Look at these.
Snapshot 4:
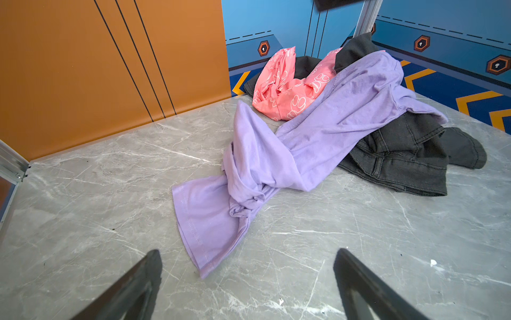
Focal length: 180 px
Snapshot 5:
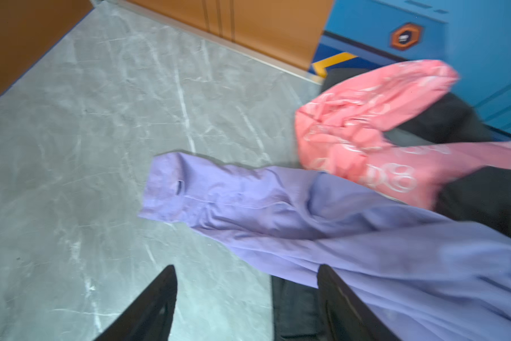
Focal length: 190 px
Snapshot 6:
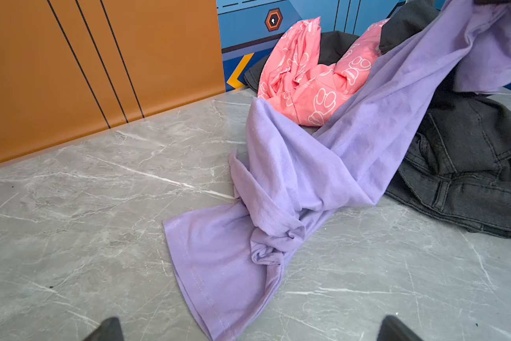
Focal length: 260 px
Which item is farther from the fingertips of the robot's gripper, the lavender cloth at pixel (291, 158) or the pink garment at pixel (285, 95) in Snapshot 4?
The pink garment
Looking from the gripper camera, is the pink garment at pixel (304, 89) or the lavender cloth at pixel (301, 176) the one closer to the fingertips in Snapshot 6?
The lavender cloth
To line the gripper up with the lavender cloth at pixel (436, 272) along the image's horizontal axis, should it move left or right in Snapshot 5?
Right
